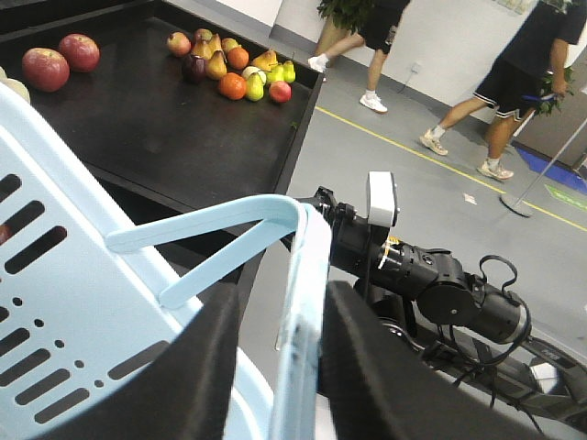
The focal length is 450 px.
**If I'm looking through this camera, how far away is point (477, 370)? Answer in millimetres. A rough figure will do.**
543

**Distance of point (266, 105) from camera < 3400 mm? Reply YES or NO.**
YES

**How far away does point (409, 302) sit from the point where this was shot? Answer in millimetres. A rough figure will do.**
521

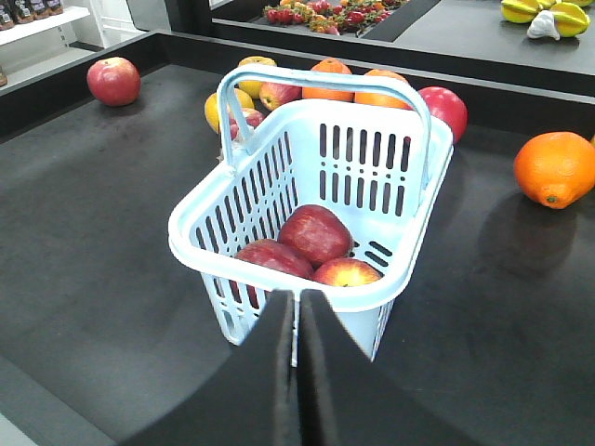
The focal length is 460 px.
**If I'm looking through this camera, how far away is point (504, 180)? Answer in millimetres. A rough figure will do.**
657

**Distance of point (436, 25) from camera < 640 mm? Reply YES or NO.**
NO

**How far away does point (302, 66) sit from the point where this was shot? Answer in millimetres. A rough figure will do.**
896

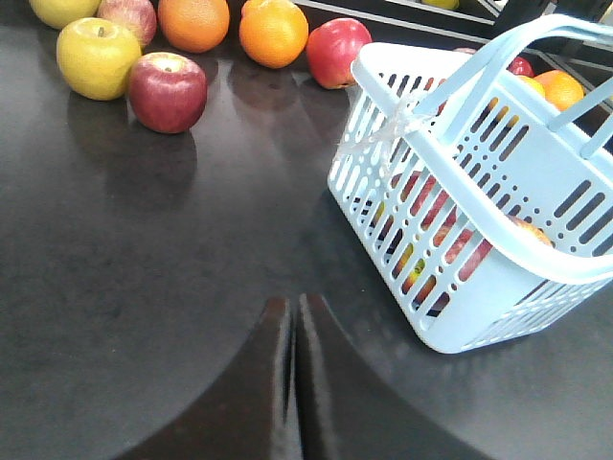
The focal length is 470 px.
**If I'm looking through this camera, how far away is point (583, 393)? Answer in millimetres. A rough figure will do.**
422

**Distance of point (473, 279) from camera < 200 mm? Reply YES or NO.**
NO

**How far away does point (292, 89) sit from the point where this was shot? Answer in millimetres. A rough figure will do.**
670

